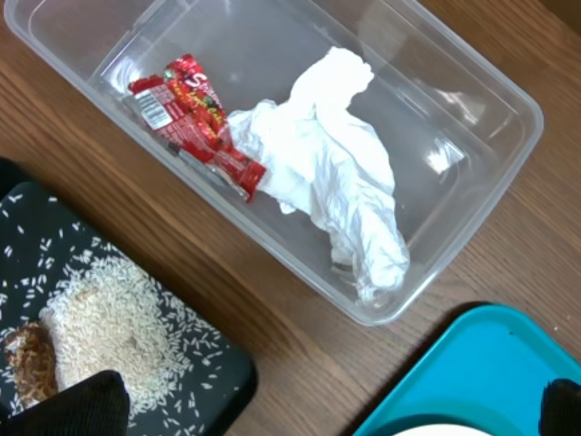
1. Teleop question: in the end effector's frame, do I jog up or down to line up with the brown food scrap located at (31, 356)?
down
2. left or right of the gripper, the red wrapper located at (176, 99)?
left
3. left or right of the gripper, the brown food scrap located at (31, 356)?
left
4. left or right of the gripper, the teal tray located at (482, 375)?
right
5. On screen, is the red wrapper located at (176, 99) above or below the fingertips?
above
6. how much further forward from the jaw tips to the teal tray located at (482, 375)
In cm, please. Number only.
21.4
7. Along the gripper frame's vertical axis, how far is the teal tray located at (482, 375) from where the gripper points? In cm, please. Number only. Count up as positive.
-19.4
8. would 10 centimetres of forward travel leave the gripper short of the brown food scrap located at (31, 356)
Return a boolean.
true
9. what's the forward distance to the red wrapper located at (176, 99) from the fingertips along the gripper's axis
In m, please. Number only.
0.293
